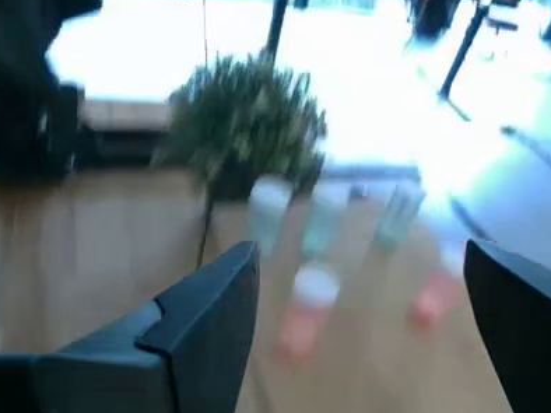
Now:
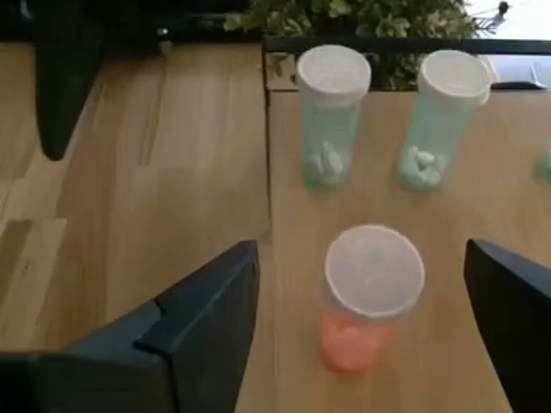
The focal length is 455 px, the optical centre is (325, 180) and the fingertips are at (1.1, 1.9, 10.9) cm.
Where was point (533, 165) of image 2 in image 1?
[372, 240]
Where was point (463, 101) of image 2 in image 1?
[338, 207]
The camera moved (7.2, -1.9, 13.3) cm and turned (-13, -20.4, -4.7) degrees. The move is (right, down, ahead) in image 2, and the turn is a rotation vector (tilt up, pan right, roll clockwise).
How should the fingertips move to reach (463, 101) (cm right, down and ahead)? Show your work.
Same point in image 1: (338, 207)
Lens distortion: small
With the camera's turn undone = (338, 207) rotated by (13, 20.4, 4.7) degrees = (513, 108)
Disparity in x = 513 − 463 = 50 px
Pixels from centre = 513 − 325 = 188 px
Depth = (focal length × move right − pixels from centre × move ahead) ÷ disparity = (455 × 7.2 − 188 × 13.3) ÷ 50 = (3276 − 2500.4) ÷ 50 = 775.6 ÷ 50 = 15.5 cm
Right of the camera = (x − centre x) × depth ÷ focal length = (463 − 325) × 15.5 ÷ 455 = 4.7 cm
Down from the camera = (y − centre y) × depth ÷ focal length = (101 − 180) × 15.5 ÷ 455 = -2.7 cm
Offset = (right, down, depth) − fingertips = (4.7, -2.7, 15.5) − (1.1, 1.9, 10.9) = (3.6, -4.6, 4.6) cm
Between the fingers? no
